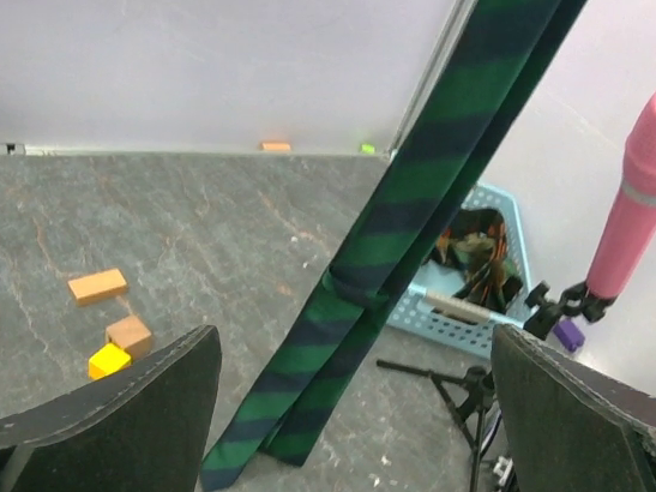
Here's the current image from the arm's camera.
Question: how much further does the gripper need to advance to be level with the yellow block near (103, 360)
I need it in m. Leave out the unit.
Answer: 0.148

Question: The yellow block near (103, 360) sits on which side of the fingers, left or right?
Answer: left

